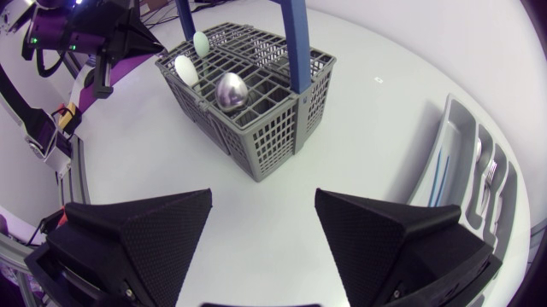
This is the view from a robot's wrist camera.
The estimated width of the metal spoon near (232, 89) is 2.7 centimetres.
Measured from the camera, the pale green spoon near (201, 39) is 21.2 centimetres away.
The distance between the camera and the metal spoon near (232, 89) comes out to 15.3 centimetres.
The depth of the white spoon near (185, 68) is 18.0 centimetres.
